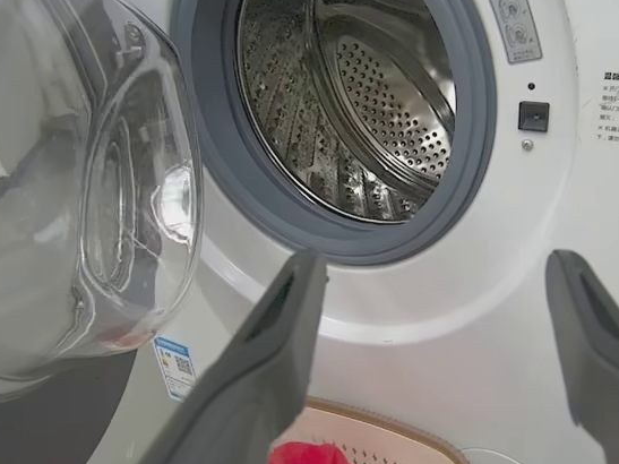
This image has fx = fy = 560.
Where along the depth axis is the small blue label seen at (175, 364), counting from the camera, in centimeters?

I'd estimate 80.2 centimeters.

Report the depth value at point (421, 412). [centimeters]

It's roughly 56.4 centimeters from the lens.

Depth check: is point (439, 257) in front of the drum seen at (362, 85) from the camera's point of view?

yes

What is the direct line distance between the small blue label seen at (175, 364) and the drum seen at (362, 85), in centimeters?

50.5 centimeters

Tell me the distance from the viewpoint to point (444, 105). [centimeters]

It's about 82.0 centimeters away.

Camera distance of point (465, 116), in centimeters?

Depth: 42.2 centimeters.

